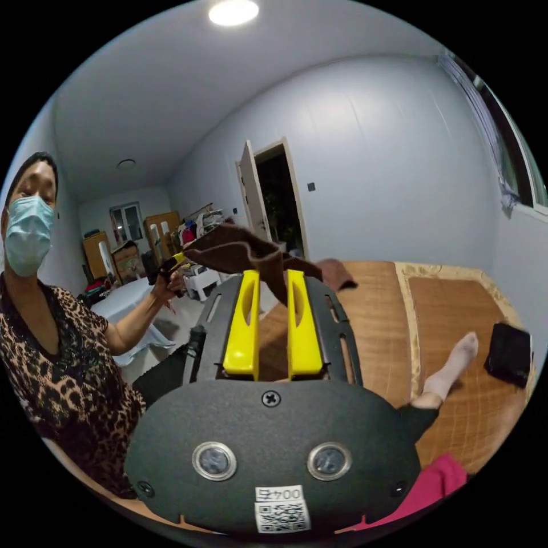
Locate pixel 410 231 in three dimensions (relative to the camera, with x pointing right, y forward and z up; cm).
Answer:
(182.5, 164.7, 63.7)

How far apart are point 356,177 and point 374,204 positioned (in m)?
0.446

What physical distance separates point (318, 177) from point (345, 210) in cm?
66.1

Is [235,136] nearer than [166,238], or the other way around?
[235,136]

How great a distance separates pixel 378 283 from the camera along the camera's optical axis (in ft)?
3.854

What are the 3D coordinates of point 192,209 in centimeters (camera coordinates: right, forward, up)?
(-262.7, 437.8, 216.8)

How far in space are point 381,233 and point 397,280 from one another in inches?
44.25

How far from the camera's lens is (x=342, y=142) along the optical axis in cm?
164.9

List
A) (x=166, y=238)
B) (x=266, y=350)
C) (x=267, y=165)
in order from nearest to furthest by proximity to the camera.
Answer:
(x=266, y=350), (x=267, y=165), (x=166, y=238)

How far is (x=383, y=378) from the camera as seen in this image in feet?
1.635

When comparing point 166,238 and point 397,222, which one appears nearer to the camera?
point 397,222

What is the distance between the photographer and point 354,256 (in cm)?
231.5

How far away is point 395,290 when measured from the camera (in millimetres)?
1026

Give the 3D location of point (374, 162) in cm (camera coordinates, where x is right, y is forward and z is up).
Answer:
(132.4, 155.0, 154.2)

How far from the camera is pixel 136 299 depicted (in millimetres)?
1191

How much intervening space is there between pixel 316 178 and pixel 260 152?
50.24 inches

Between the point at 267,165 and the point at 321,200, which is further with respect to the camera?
the point at 267,165

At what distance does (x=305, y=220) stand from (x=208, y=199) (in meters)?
2.859

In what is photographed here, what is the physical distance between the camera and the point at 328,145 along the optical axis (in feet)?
5.829

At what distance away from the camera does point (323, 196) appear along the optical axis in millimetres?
2208

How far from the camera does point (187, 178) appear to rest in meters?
3.939

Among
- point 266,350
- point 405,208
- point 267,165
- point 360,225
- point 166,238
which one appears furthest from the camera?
point 166,238

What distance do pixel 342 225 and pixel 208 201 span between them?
3485mm
